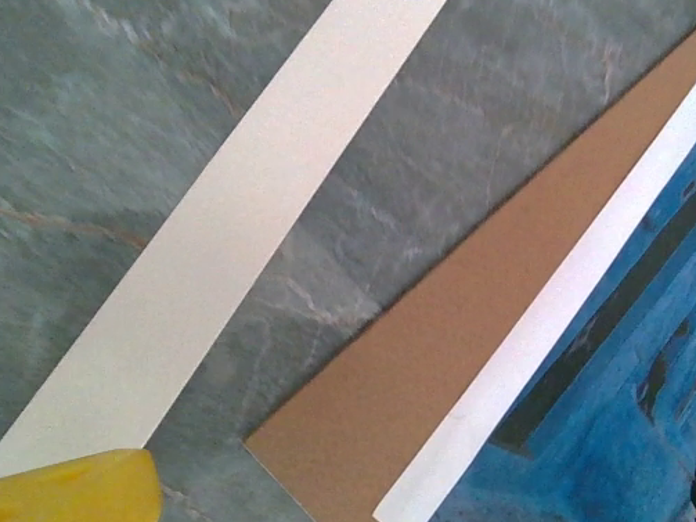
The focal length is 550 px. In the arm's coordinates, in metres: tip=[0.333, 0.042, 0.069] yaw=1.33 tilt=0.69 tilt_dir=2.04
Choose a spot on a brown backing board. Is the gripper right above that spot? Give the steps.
Brown backing board: at (397, 398)
Going straight down, the gripper lands at: (308, 402)
Gap right in the image ≈ 0.026 m
Gap up in the image ≈ -0.002 m
Image right, in the arm's axes = (cos(yaw), sin(yaw)) = (cos(1.33), sin(1.33)) = (0.238, 0.971)
Image up, in the arm's axes = (-sin(yaw), cos(yaw)) = (-0.971, 0.238)
Move = gap right × image right + gap up × image up = 0.026 × (0.238, 0.971) + (-0.002) × (-0.971, 0.238) = (0.008, 0.025) m
Goal = tip + move = (0.333, 0.042) + (0.008, 0.025) = (0.341, 0.067) m
Distance to move = √(0.008² + 0.025²) = 0.026 m
Lined up (within 0.02 m)? 0.026 ≥ 0.02, so no
